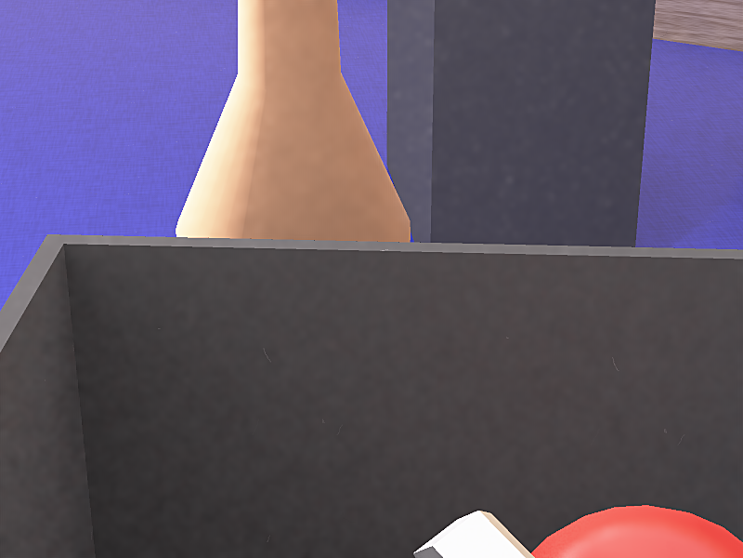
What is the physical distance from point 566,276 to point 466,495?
7.2 cm

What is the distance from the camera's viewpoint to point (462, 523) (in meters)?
0.294

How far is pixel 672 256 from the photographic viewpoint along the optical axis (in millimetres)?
383

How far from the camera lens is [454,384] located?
0.402m

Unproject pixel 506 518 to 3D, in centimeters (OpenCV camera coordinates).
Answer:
(3.8, 6.7, 42.0)

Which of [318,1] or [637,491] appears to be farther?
[318,1]

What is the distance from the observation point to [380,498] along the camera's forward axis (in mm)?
420

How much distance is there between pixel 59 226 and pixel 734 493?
7.299 ft

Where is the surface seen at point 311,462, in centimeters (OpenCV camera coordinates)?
(-1.7, 5.1, 41.6)

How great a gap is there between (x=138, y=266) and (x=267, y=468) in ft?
0.228

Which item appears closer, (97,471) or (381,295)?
(381,295)

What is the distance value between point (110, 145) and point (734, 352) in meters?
2.580

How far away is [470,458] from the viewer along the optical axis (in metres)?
0.412

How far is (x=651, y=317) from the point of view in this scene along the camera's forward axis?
0.390 metres

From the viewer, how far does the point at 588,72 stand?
219.8cm

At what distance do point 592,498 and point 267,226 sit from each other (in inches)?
4.95

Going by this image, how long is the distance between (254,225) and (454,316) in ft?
0.282

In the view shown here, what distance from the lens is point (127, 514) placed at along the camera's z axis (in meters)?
0.427

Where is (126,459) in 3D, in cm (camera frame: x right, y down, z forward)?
(-6.9, 5.1, 41.9)

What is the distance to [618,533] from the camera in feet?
1.042
